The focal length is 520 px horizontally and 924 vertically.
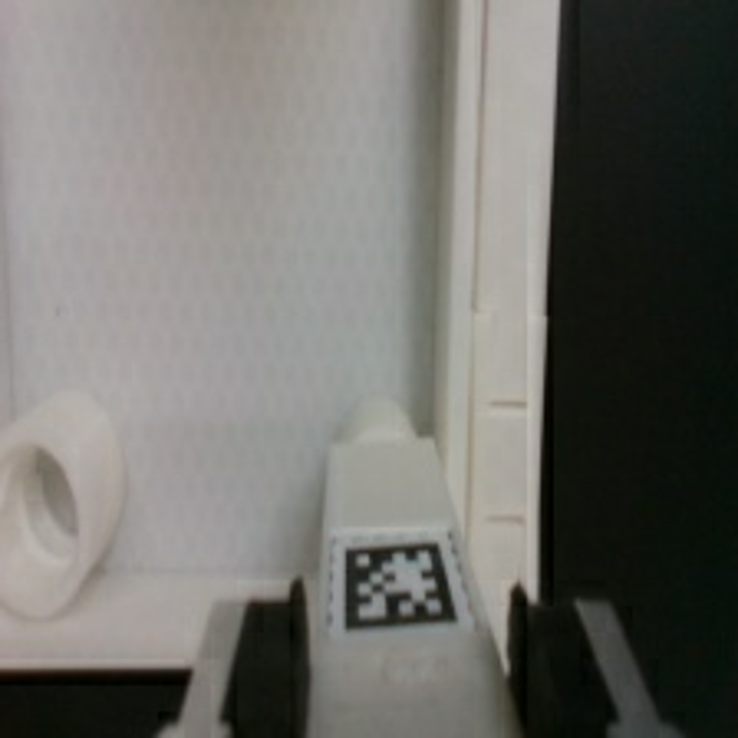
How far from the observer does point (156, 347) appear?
0.175 metres

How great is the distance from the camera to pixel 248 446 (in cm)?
18.1

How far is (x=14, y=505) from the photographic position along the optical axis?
0.539 feet

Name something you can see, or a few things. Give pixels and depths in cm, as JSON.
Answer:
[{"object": "leg", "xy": [403, 568], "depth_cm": 9.2}, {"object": "round socket", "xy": [41, 512], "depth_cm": 17.5}]

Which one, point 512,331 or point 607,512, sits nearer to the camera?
point 512,331

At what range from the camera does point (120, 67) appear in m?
0.166

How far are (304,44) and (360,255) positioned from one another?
0.042m

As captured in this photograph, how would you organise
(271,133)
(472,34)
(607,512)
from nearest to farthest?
(472,34), (271,133), (607,512)

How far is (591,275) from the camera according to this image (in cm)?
18.2

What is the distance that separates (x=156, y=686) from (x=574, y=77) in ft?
0.620

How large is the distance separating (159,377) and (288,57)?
2.91 inches

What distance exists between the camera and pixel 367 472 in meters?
0.116

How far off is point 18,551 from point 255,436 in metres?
0.075

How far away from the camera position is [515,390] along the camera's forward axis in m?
0.156

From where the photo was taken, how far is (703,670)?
7.86 inches

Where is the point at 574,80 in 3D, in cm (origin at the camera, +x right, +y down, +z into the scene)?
(6.7, -5.3, 17.4)

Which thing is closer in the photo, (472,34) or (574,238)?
(472,34)

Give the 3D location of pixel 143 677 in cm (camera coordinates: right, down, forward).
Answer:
(-8.3, 6.4, 18.8)
